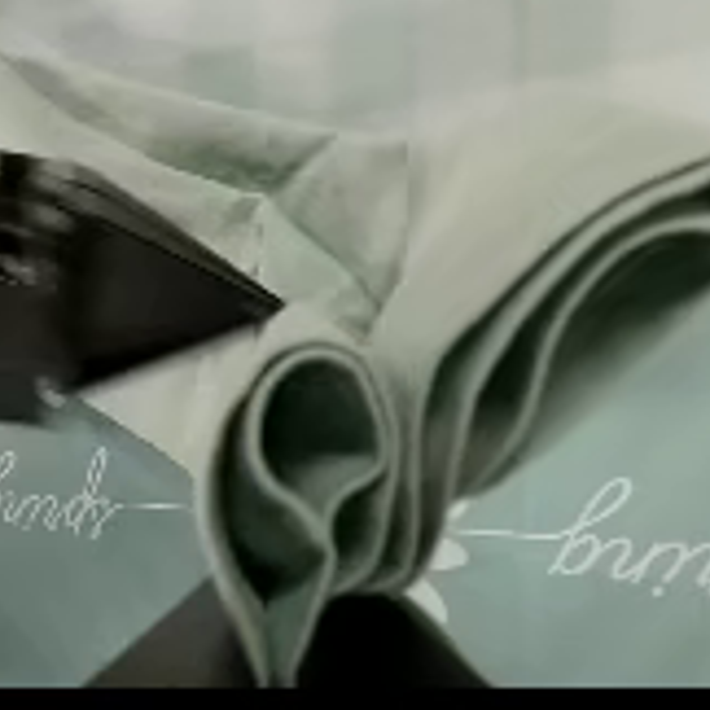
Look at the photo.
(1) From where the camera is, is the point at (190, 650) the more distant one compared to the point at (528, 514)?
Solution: No
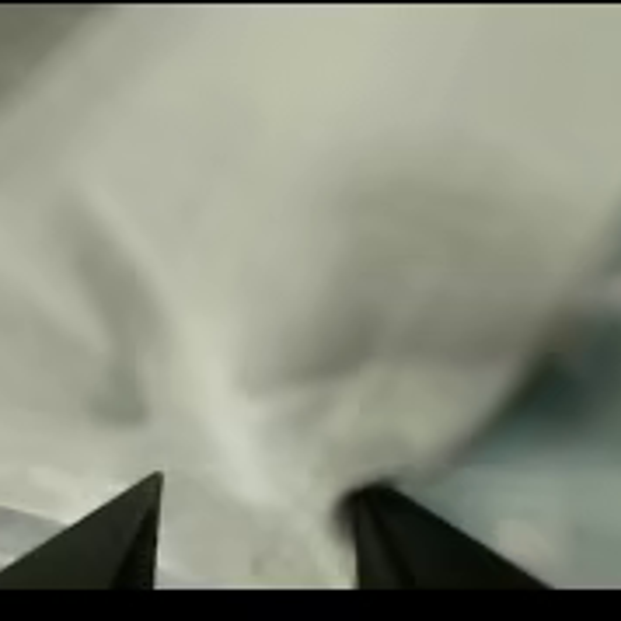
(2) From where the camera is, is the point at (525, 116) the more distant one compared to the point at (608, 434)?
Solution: No
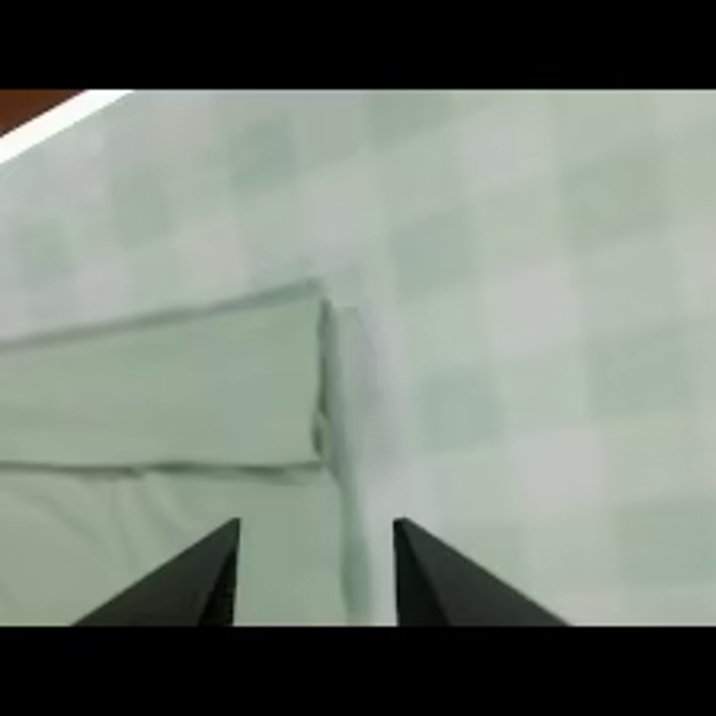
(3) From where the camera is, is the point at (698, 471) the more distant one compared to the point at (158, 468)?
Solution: No
